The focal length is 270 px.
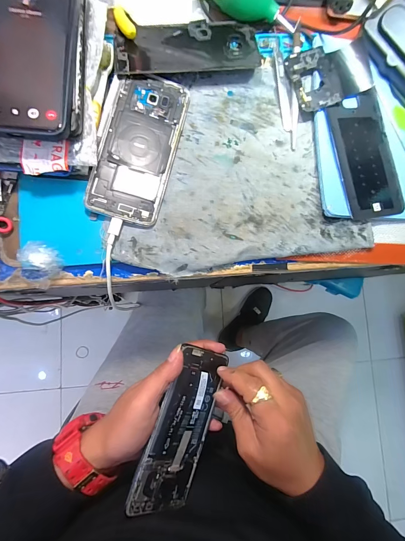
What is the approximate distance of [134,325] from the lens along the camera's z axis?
1.686 ft

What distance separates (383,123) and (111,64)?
1.017 feet

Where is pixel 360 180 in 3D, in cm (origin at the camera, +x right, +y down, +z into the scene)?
(17.4, -9.9, 30.3)

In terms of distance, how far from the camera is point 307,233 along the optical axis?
0.984ft

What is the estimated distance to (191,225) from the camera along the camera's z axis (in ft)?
0.956

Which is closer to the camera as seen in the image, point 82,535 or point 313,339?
point 82,535

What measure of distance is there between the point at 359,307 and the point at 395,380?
31.2 cm

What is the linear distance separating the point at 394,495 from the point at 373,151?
135.7 cm

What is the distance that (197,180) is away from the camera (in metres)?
0.296

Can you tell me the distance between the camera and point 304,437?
269mm

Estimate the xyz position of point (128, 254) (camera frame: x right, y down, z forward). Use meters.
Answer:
(-0.075, -0.016, 0.279)

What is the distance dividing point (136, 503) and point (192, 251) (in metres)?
0.249

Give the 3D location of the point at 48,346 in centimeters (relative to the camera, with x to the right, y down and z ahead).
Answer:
(-68.5, 34.0, 122.5)

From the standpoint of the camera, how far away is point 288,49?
314mm

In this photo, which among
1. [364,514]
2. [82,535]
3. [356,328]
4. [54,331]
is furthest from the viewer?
[356,328]

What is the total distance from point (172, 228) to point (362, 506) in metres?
0.348

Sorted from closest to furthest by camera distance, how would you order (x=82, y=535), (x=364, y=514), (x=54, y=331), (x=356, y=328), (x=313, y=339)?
1. (x=82, y=535)
2. (x=364, y=514)
3. (x=313, y=339)
4. (x=54, y=331)
5. (x=356, y=328)

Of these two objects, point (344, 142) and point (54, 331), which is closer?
point (344, 142)

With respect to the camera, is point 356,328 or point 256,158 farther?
point 356,328

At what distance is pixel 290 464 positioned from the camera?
0.833 feet

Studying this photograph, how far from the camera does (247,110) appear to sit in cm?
31.1

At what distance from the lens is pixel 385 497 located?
1.076 metres

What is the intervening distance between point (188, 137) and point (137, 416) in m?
0.284
